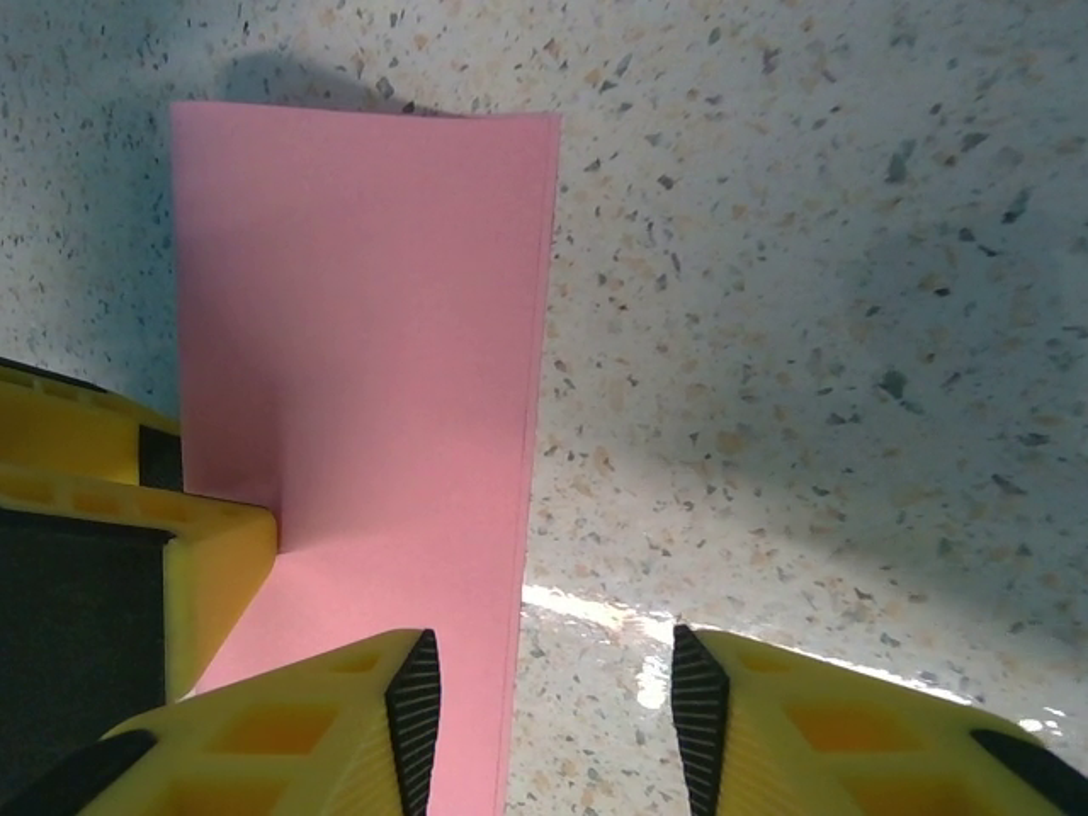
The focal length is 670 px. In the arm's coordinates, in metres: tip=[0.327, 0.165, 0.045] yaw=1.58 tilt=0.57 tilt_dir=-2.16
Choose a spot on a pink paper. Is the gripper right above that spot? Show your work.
Pink paper: pixel (364, 254)
Spot straight below the gripper: (647, 572)
Offset right in the image ~ -0.064 m
Offset up in the image ~ 0.062 m
Image right, in the arm's axes = (cos(yaw), sin(yaw)) = (cos(1.58), sin(1.58)) = (-0.009, 1.000)
Image up, in the arm's axes = (-sin(yaw), cos(yaw)) = (-1.000, -0.009)
Move = offset right * image right + offset up * image up = -0.064 * (-0.009, 1.000) + 0.062 * (-1.000, -0.009) = (-0.061, -0.065) m
Target = tip + move = (0.327, 0.165) + (-0.061, -0.065) = (0.266, 0.100) m
Length of the move = sqrt((-0.061)**2 + (-0.065)**2) = 0.089 m
Lined up (within 0.02 m)? 0.089 >= 0.02, so no
